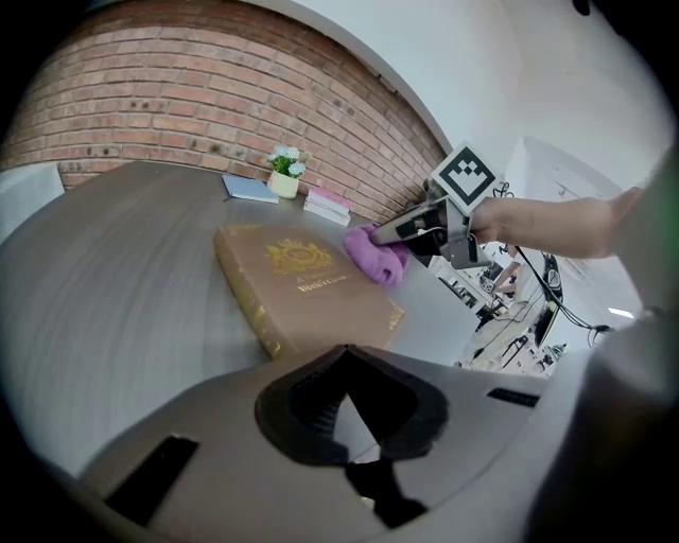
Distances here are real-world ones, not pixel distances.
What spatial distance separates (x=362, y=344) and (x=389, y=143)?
0.972 m

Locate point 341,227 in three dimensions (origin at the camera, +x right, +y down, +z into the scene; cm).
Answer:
(-0.5, -14.1, 54.3)

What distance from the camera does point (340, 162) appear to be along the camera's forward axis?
0.692 m

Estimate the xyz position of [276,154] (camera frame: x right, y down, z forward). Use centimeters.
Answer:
(-22.1, -38.1, 44.8)

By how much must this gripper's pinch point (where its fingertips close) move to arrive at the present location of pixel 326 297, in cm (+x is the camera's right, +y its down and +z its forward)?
(-2.4, -2.5, 4.5)

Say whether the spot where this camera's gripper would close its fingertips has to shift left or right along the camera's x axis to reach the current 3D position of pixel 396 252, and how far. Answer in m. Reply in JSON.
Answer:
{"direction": "right", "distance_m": 0.082}

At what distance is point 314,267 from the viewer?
187 millimetres

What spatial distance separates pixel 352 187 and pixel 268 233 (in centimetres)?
73.8

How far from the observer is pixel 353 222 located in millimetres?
704

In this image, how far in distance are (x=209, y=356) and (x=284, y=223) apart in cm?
32.6

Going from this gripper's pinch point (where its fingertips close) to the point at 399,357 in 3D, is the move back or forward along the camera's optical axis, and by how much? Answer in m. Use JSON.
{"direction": "back", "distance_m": 0.029}

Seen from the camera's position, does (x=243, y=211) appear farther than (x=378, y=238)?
Yes

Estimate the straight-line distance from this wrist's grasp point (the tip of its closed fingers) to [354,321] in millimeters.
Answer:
36

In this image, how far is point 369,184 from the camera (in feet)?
2.749

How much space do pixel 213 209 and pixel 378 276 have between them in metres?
0.349

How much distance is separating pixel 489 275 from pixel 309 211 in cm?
176.9

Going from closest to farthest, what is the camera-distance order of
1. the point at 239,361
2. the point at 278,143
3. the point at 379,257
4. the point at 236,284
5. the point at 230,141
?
the point at 239,361
the point at 236,284
the point at 379,257
the point at 230,141
the point at 278,143

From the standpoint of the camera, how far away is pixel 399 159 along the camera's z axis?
807 millimetres

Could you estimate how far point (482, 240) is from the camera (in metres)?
0.184

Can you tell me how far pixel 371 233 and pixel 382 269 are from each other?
6.0 cm

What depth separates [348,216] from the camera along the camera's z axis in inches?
22.69

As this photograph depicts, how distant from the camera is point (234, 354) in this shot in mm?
111

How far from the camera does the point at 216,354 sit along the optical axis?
0.103 meters

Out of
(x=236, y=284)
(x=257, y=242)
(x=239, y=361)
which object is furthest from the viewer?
(x=257, y=242)

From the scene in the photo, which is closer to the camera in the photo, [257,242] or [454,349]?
[257,242]

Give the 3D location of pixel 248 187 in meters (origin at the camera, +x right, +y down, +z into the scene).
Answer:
(-0.301, -0.260, 0.440)

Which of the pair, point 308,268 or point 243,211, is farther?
point 243,211
